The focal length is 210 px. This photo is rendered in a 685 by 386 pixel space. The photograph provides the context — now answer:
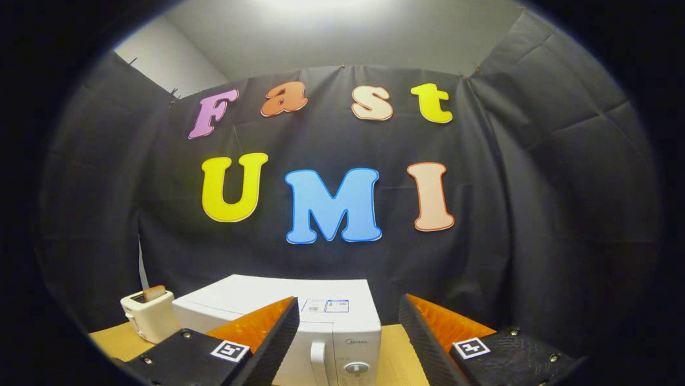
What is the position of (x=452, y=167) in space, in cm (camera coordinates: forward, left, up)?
(76.5, -43.3, 12.9)

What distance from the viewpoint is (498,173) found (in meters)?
0.624

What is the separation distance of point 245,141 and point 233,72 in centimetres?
126.4

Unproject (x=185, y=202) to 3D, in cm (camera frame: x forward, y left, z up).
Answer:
(76.7, 70.6, -2.6)

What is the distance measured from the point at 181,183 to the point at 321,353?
3.242 ft

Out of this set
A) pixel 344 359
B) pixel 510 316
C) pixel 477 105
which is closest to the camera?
pixel 344 359

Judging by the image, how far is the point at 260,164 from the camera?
80.9cm

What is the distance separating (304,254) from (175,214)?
65.5cm

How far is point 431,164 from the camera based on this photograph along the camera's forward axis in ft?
2.527

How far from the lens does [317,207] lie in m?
0.753

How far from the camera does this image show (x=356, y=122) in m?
0.844

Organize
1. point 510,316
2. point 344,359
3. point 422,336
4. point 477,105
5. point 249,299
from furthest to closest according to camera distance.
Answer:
point 477,105 → point 510,316 → point 249,299 → point 344,359 → point 422,336

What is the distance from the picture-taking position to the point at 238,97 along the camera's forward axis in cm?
92.6

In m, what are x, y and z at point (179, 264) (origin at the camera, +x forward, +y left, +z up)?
(0.690, 0.741, -0.334)

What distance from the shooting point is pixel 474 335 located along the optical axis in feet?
0.222

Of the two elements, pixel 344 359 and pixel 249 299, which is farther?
pixel 249 299

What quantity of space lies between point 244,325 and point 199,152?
103.2 cm

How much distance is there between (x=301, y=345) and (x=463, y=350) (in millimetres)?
270

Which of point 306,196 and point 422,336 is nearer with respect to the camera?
point 422,336

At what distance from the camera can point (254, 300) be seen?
0.326 metres

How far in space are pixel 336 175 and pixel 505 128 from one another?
709mm

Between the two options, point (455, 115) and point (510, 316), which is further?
point (455, 115)

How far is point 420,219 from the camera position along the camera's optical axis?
72.2 cm
